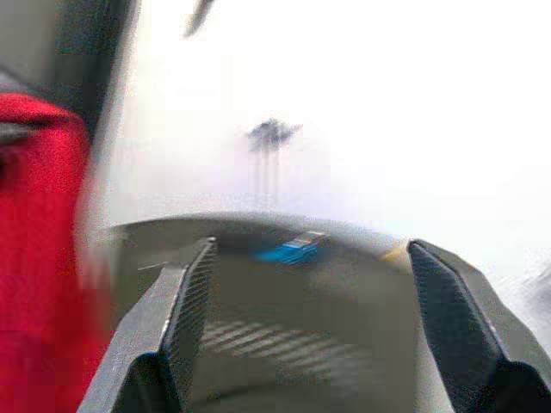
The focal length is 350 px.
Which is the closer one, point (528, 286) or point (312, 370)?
point (312, 370)

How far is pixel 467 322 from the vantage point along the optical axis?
77 mm

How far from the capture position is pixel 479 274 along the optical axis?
0.273 feet

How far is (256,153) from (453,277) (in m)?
0.539

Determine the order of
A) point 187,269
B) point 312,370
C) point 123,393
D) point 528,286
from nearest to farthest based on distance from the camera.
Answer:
point 123,393 < point 187,269 < point 312,370 < point 528,286

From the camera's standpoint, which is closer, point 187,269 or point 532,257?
point 187,269

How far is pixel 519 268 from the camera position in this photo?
554 millimetres

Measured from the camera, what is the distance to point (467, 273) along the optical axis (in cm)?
8.4

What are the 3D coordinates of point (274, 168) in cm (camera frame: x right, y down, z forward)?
(-0.2, -5.8, 59.9)

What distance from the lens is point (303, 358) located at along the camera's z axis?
1.275 feet

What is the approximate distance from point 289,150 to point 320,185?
82 millimetres

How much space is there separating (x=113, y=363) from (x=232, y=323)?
14.37 inches

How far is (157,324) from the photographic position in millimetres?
72

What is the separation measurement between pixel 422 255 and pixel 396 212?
0.503 meters

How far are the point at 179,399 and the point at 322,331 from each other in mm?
356

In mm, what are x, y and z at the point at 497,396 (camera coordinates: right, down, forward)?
(44, 39, 70)

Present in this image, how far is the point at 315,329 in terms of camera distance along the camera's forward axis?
407 millimetres

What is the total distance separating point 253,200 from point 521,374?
1.748ft

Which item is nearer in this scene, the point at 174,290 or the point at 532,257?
the point at 174,290

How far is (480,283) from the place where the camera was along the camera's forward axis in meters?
0.081

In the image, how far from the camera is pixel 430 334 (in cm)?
9.4

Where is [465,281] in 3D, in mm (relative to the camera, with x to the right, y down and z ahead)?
(45, 19, 82)

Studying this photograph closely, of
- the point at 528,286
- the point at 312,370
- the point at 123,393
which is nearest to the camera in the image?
the point at 123,393
